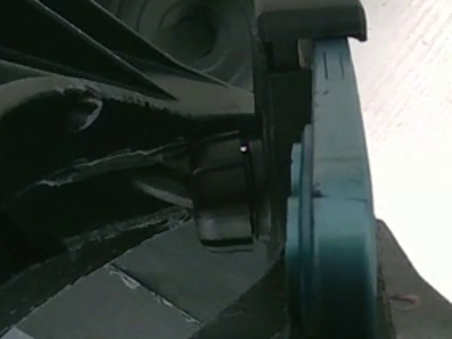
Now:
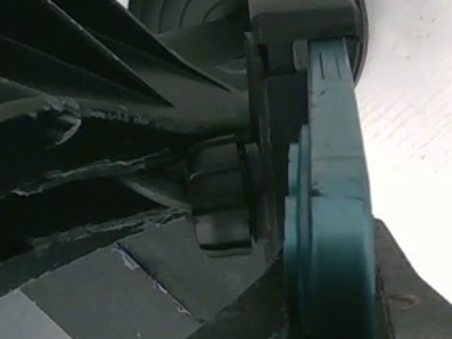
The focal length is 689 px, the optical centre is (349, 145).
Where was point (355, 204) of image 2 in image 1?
on the gripper
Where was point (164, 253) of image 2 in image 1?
[165, 267]
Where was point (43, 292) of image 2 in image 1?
[47, 329]
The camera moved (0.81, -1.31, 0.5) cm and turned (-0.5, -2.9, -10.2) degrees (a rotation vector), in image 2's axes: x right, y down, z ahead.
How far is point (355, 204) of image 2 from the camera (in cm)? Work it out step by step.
Match in image 1: it moves with the camera, so can't triangulate
Depth by eye: about 9.2 cm
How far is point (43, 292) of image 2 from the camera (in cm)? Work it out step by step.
Match in image 1: (47, 329)
Lens distortion: small
With the camera's turn undone = (47, 329) rotated by (0.5, 2.9, 10.2) degrees = (62, 267)
Shift in y = 267 - 292 = -25 px
Pixels from centre = 267 - 145 = 122 px
Depth = (focal length * move down - pixels from centre * move ahead) / shift = (689 * (-1.31) - 122 * 0.5) / (-25) = (-902.59 - 61) / (-25) = -963.59 / (-25) = 38.5 cm
